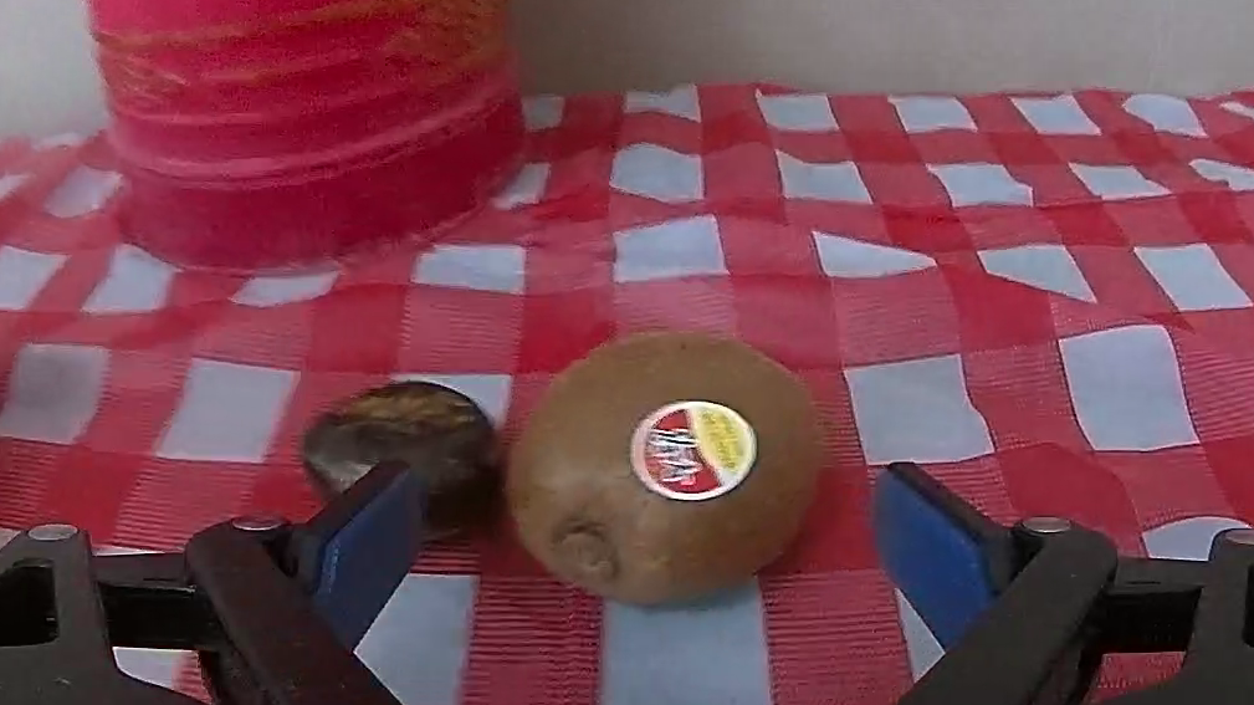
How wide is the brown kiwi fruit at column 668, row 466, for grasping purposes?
The brown kiwi fruit at column 668, row 466 has a width of 5.1 centimetres.
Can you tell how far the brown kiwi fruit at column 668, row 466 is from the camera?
The brown kiwi fruit at column 668, row 466 is at a depth of 14.8 centimetres.
